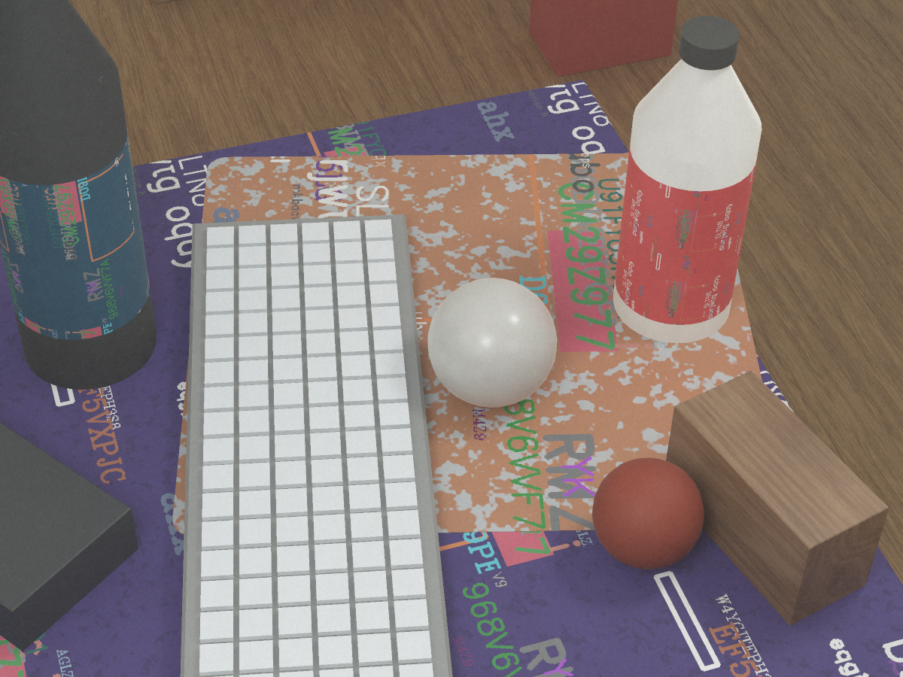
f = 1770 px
Q: What's the depth to the block at pixel <776, 496>?
A. 1774 mm
B. 866 mm
C. 423 mm
A: B
Q: Estimate depth: the ball at pixel <648, 513>.
A. 1699 mm
B. 873 mm
A: B
Q: Report the depth value at the keyboard at pixel <308, 456>.
A. 308 mm
B. 176 mm
C. 944 mm
D. 539 mm
A: C
Q: Not the pixel distance, the real one: how far is the ball at pixel <648, 513> from the block at pixel <776, 496>?
A. 7 mm
B. 30 mm
C. 14 mm
D. 63 mm
A: D
Q: I'd like to know which is nearer the camera: the spot at <349, 549> or the spot at <831, 419>.
A. the spot at <349, 549>
B. the spot at <831, 419>
A: A
Q: Say the depth of the spot at <439, 83>.
A. 4762 mm
B. 2705 mm
C. 8384 mm
A: B
